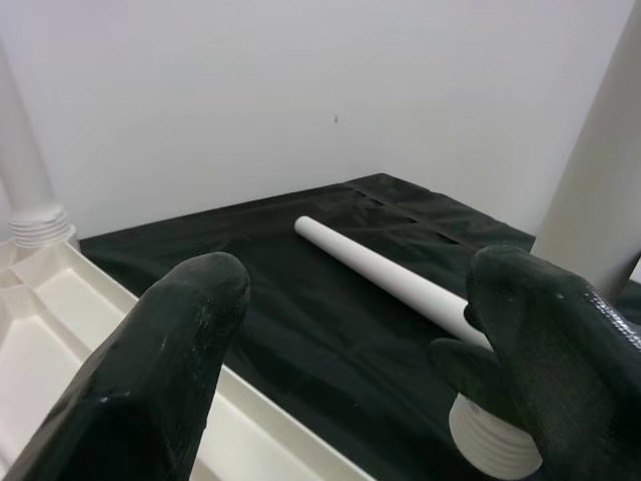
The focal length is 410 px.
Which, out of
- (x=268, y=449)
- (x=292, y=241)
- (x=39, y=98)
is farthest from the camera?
(x=292, y=241)

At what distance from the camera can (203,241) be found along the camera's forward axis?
509 millimetres

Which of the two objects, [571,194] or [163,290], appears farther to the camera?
[571,194]

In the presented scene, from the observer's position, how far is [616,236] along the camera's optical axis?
0.513ft

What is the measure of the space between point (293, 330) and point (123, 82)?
31.4 cm

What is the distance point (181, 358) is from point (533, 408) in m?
0.063

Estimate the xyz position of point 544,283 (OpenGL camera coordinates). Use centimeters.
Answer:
(4.0, -0.8, -7.4)

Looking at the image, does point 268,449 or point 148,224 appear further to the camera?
point 148,224

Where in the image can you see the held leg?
(601, 170)

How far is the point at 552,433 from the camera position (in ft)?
0.232

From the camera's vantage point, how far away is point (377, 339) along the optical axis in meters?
0.377

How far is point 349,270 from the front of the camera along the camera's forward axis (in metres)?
0.483

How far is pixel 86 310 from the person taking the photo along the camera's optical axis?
1.242 feet

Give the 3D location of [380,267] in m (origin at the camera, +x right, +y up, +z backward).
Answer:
(0.059, -0.030, -0.436)

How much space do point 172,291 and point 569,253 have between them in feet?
0.506

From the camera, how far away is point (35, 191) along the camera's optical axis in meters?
0.393

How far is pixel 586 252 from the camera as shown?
160 millimetres

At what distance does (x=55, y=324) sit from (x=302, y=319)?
22.4cm
